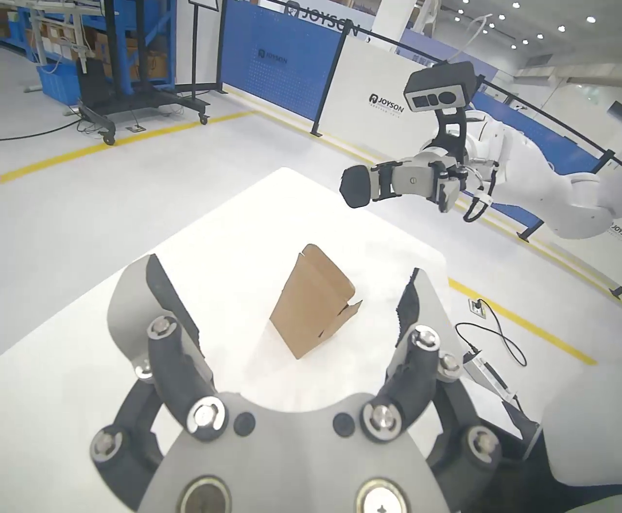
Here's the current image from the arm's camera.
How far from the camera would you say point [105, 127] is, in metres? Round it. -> 1.55 m
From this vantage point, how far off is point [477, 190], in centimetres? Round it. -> 31 cm
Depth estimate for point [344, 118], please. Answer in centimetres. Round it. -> 279 cm
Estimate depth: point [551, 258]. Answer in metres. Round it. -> 2.50 m
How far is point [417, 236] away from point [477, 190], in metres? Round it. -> 1.91 m
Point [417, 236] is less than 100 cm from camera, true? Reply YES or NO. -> NO
